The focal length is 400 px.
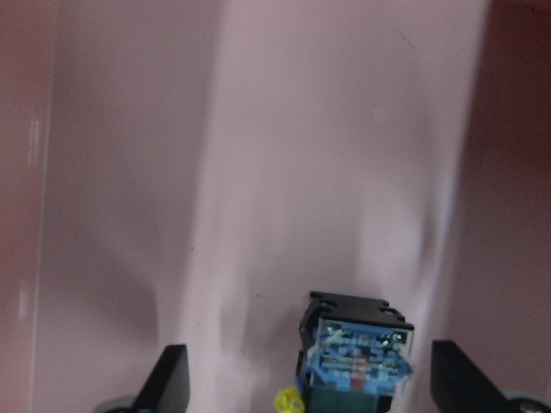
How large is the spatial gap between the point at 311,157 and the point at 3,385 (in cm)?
14.2

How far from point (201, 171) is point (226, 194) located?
13 mm

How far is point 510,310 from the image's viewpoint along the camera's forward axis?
16.3 centimetres

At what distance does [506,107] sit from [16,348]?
0.209m

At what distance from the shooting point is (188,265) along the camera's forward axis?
15.7 centimetres

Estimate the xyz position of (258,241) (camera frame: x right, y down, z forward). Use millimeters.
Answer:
(-7, 13, 156)

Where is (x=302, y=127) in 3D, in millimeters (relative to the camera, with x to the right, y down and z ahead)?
(10, -30, 151)

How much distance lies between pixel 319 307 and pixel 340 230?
0.105ft

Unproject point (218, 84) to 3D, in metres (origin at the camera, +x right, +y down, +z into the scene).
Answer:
(-0.022, -0.045, 0.147)

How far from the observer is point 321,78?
14.8 cm

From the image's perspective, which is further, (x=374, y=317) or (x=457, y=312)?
(x=457, y=312)

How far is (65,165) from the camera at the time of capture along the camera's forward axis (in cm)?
14.9

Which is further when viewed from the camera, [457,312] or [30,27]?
[457,312]

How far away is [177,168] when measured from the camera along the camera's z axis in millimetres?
151

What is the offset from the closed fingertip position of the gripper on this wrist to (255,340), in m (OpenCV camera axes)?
(-0.021, -0.004, 0.002)

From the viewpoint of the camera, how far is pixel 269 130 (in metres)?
0.150

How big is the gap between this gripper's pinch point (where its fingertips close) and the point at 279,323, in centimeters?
1.6

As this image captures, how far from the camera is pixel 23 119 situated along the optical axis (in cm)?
13.6

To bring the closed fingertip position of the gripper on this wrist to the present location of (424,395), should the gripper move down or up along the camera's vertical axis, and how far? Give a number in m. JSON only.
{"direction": "down", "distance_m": 0.021}

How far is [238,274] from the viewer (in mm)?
158

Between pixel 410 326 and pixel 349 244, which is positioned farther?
pixel 349 244

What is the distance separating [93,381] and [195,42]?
13.9 centimetres

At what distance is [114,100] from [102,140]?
0.051ft

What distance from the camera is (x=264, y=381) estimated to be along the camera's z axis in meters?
0.165

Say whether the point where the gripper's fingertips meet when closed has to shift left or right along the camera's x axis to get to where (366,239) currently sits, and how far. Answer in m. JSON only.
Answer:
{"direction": "right", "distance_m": 0.023}
